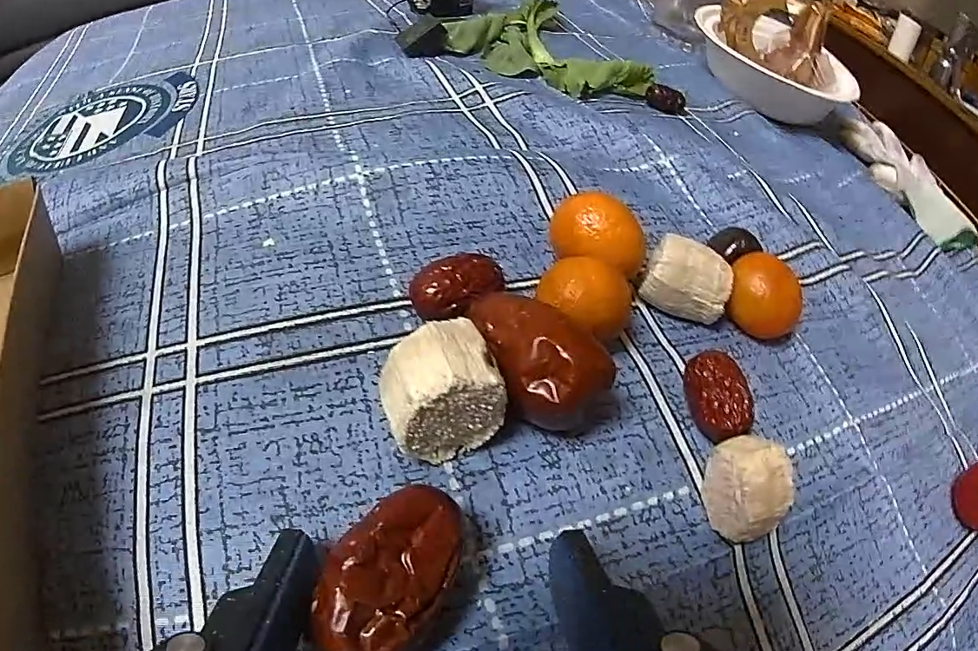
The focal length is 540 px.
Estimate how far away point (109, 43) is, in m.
0.351
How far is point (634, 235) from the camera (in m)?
0.164
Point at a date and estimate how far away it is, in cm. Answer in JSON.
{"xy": [389, 591], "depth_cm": 10.0}
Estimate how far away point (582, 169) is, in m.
0.220
